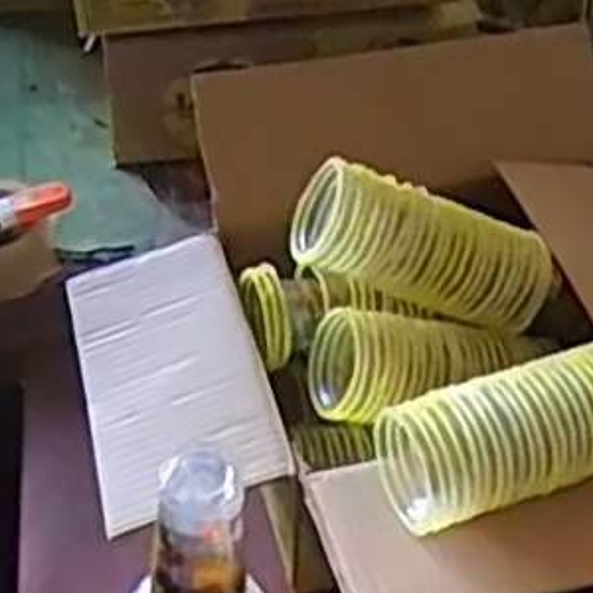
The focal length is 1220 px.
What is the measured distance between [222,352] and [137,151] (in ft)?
1.132

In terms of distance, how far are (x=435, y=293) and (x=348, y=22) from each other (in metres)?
0.335

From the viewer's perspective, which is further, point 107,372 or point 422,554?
point 107,372

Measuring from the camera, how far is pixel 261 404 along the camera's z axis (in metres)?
0.800

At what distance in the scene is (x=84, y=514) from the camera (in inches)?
34.82

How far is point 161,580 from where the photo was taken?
24.57 inches

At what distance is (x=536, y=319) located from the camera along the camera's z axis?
83.4cm

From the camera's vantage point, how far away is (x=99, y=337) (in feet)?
2.879

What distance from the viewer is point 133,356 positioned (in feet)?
2.828

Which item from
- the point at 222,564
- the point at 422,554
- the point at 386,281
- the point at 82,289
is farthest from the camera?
the point at 82,289

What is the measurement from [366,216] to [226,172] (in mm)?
166

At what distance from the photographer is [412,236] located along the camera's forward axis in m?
0.809

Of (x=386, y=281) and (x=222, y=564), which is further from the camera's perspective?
(x=386, y=281)

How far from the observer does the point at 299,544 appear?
833 mm

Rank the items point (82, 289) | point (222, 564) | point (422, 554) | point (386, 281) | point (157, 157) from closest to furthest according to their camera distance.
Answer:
1. point (222, 564)
2. point (422, 554)
3. point (386, 281)
4. point (82, 289)
5. point (157, 157)

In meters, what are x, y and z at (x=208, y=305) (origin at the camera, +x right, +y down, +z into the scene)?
(-0.062, 0.006, 0.866)

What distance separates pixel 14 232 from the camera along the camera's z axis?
1.003 m

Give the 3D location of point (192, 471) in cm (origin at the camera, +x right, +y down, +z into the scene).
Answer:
(-5.0, 8.4, 60.6)

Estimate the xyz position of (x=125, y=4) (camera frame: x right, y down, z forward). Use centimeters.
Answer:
(-14.5, -24.6, 100.9)

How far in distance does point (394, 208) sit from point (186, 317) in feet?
0.563

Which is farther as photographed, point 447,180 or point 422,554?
point 447,180

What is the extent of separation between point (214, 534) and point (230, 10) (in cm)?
55.2

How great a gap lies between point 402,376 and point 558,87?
28.2 centimetres
